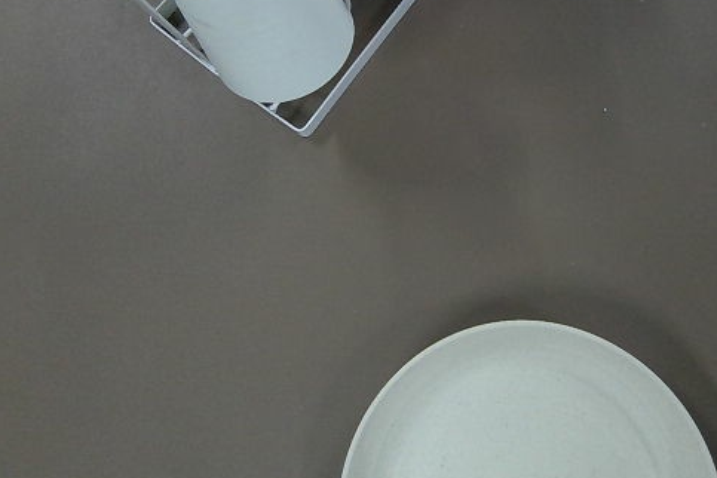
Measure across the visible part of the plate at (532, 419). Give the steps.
Physical size ≈ 17.1 cm
Edge pixels: (367, 410), (686, 410)
Apparent size = 686 − 367 = 319 px
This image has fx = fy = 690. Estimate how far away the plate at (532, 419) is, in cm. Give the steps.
Depth = focal length × physical size / apparent size = 690 × 17.1 / 319 = 37.0 cm
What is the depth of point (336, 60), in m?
0.348
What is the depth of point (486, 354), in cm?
38.8
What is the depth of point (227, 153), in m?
0.437
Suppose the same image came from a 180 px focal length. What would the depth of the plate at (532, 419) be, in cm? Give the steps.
Depth = focal length × physical size / apparent size = 180 × 17.1 / 319 = 9.6 cm
